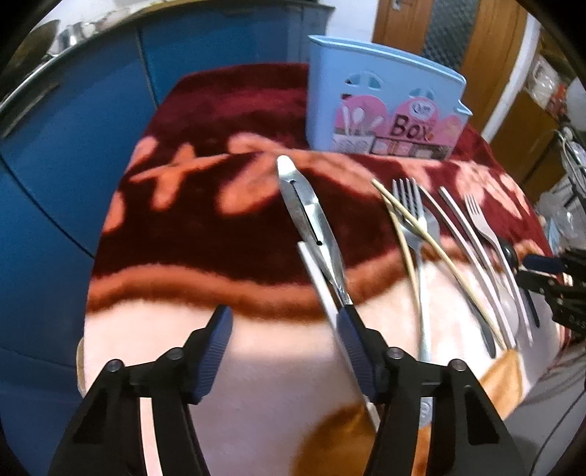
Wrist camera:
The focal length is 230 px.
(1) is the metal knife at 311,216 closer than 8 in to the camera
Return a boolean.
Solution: true
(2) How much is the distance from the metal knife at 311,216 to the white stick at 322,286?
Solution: around 1.9 in
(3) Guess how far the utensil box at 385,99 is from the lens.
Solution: around 5.9 in
